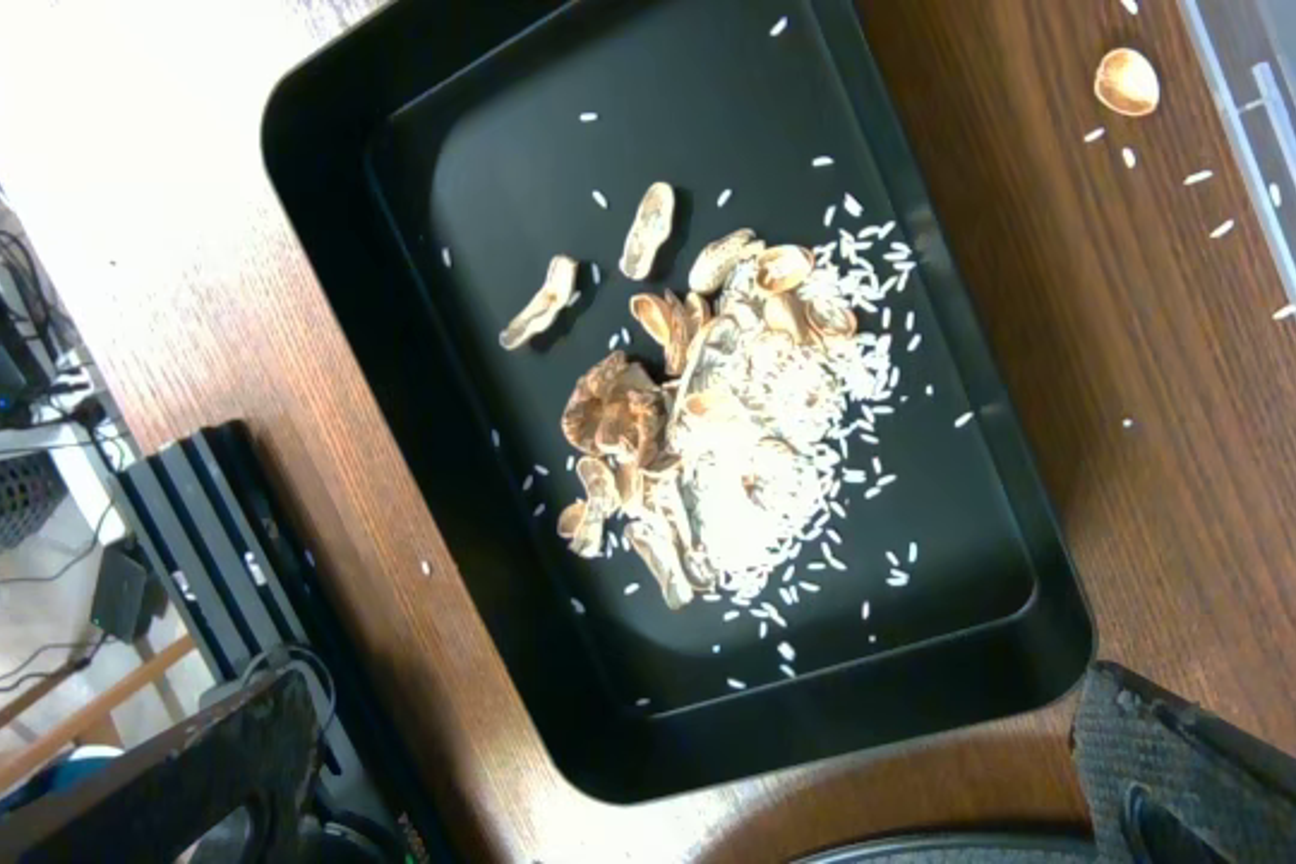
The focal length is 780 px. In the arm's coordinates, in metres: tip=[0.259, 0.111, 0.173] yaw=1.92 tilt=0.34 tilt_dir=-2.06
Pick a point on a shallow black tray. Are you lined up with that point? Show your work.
Shallow black tray: at (430, 152)
Where the gripper would land: (822, 431)
Error right in the picture ≈ -0.143 m
Error up in the picture ≈ 0.093 m
Picture right, in the arm's axes = (cos(yaw), sin(yaw)) = (cos(1.92), sin(1.92)) = (-0.342, 0.940)
Picture up, in the arm's axes = (-sin(yaw), cos(yaw)) = (-0.940, -0.342)
Move = error right × picture right + error up × picture up = -0.143 × (-0.342, 0.940) + 0.093 × (-0.940, -0.342) = (-0.039, -0.166) m
Target = tip + move = (0.259, 0.111) + (-0.039, -0.166) = (0.220, -0.055) m
Length of the move = √((-0.039)² + (-0.166)²) = 0.171 m
Lined up (within 0.02 m)? 0.171 ≥ 0.02, so no
